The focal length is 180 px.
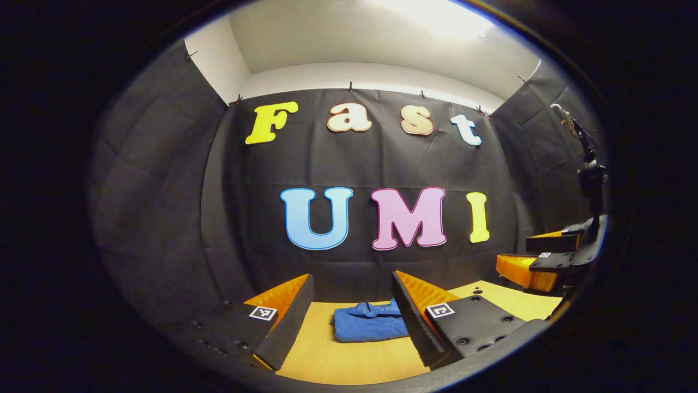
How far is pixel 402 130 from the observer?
87.0cm

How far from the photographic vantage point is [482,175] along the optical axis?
817mm

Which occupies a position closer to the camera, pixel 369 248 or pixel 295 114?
pixel 369 248

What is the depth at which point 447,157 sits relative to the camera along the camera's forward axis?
837 mm

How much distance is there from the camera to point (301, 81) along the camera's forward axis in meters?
0.986

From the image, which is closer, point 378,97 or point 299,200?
point 299,200

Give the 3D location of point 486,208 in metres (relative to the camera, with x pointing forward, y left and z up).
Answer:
(0.766, -0.794, -0.052)

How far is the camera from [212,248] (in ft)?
2.132

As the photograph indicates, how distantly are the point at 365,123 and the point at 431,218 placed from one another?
2.168ft

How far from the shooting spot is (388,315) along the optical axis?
1.859 ft

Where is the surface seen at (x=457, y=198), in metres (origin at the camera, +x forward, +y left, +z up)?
(0.777, -0.570, 0.008)

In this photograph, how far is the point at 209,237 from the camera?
65.3 cm

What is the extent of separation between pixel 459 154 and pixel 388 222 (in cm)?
64.8

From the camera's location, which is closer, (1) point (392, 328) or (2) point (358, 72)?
(1) point (392, 328)

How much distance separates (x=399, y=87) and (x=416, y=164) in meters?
0.765

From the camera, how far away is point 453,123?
3.000ft

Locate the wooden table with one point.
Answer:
(338,355)

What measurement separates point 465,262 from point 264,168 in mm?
1175

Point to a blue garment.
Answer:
(366, 323)
